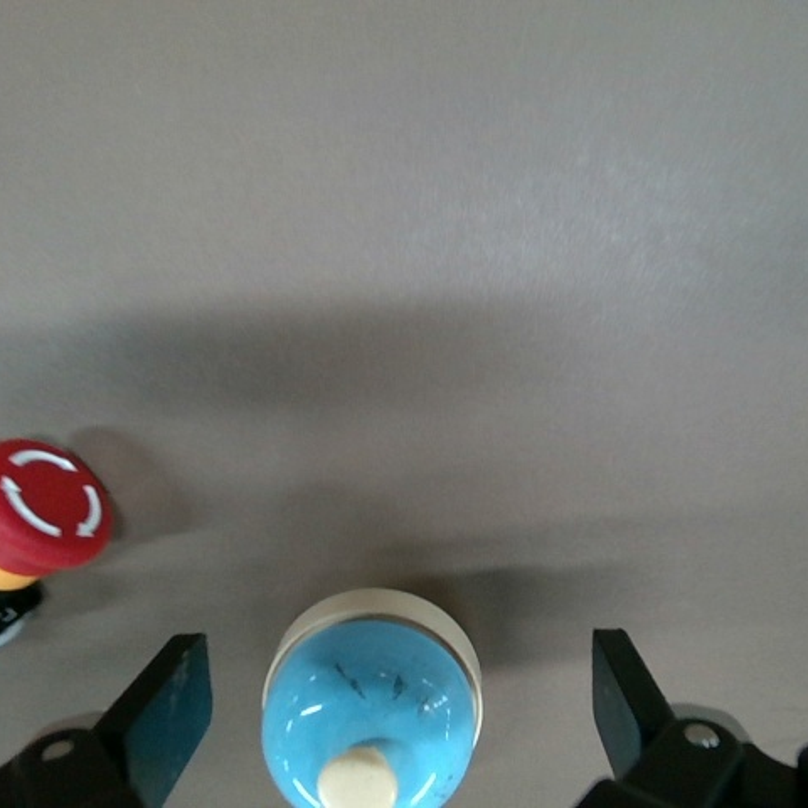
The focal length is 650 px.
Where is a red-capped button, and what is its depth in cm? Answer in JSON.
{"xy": [32, 505], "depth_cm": 16.3}
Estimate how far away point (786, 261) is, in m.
0.178
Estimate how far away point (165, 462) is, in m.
0.188
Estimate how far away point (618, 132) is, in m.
0.173
